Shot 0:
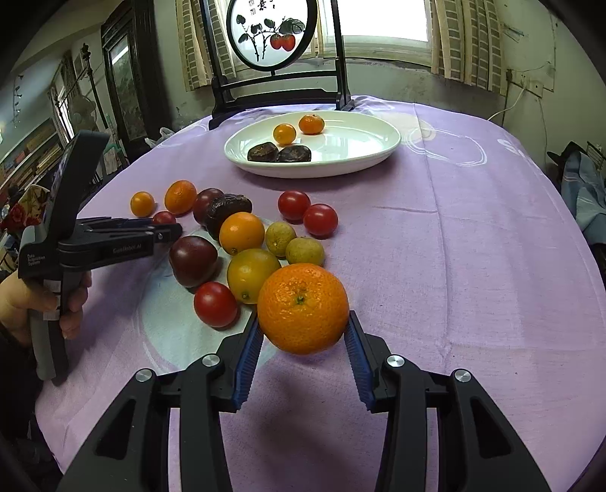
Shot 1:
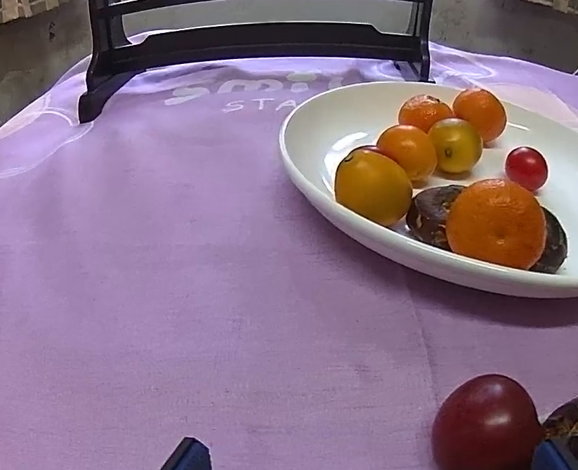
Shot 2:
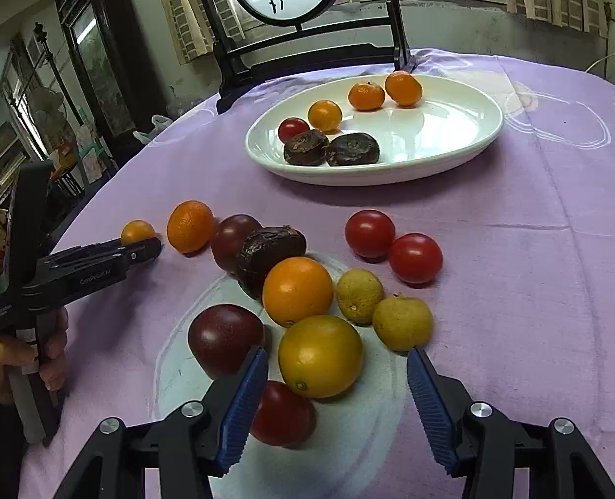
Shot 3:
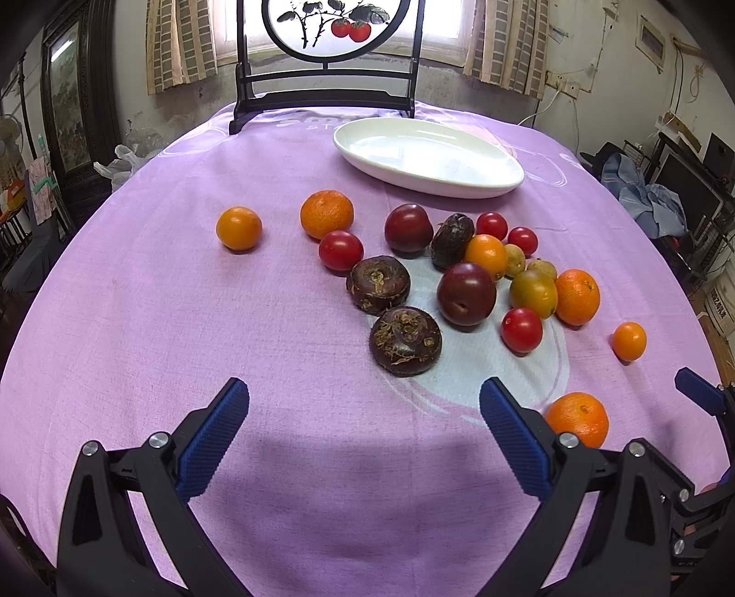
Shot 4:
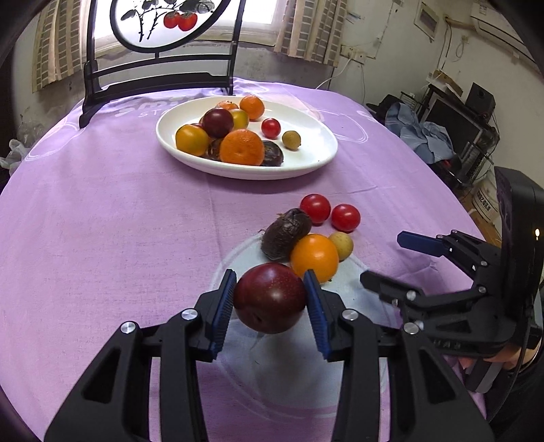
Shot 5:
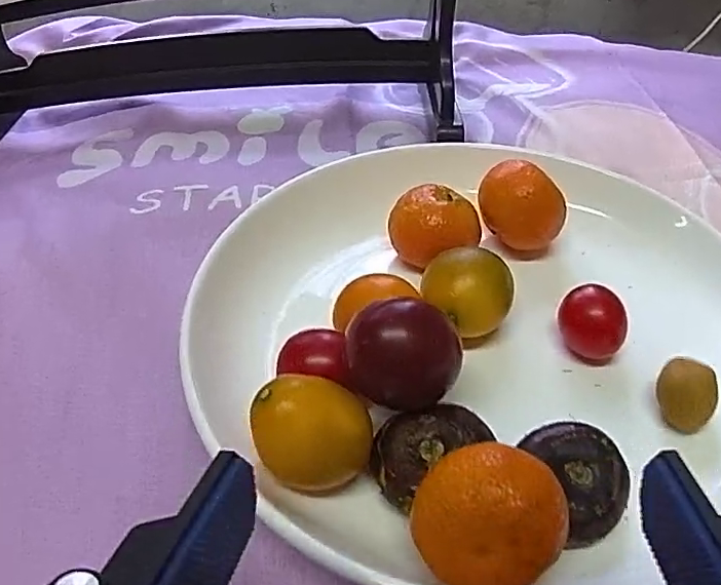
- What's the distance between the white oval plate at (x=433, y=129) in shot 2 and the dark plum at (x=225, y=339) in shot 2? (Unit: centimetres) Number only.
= 26.2
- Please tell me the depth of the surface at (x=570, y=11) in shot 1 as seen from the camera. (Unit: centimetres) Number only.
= 71.7
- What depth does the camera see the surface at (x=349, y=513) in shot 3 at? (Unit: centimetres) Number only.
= 10.9
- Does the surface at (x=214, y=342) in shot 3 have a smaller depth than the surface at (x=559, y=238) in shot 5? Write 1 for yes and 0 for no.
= 1
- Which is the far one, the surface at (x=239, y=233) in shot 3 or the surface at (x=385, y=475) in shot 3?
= surface at (x=239, y=233) in shot 3
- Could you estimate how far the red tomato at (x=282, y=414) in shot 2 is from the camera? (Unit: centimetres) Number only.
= 11.0
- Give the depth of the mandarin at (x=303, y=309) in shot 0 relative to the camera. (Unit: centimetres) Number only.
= 9.9
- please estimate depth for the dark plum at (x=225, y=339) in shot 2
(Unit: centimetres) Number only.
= 13.2
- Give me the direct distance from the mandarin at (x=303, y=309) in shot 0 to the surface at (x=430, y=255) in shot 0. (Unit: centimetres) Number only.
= 12.9
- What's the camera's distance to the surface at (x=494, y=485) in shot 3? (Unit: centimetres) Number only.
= 11.6
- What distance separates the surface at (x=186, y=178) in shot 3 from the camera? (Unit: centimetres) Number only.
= 29.6
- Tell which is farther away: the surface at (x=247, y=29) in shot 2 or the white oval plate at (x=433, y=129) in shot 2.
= surface at (x=247, y=29) in shot 2
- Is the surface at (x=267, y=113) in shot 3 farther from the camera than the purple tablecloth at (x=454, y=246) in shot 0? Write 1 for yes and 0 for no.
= 1
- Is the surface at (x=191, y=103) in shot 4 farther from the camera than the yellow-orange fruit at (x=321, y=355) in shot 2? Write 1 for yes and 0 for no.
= 1
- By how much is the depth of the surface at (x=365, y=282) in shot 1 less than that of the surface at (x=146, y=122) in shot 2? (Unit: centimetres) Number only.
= 112.5
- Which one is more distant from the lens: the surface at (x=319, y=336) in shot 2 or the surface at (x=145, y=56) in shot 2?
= surface at (x=145, y=56) in shot 2
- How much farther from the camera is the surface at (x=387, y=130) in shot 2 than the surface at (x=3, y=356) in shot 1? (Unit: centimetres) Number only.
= 10.6
